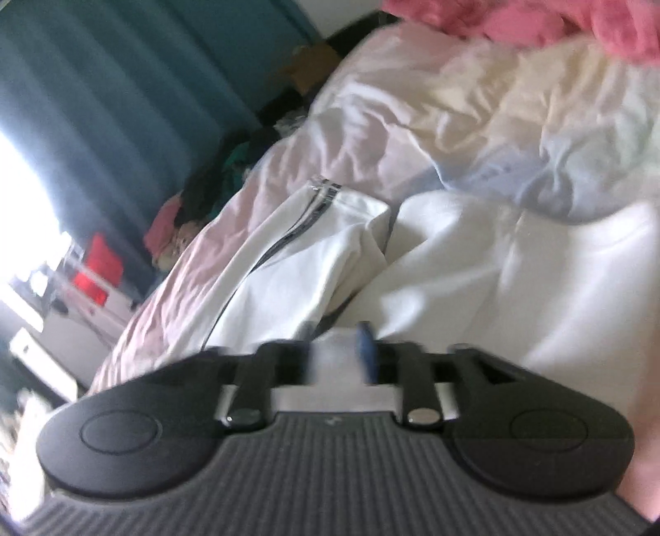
farther from camera (point (545, 235) vs point (81, 191)):
point (81, 191)
lens-to-point (395, 102) distance:
0.418 m
range point (447, 122) to point (395, 102):
0.118 m
depth to point (263, 196):
0.469 m
measured distance point (81, 191) to point (545, 235):
1.702 m
camera-to-point (447, 122) distance:
0.336 m
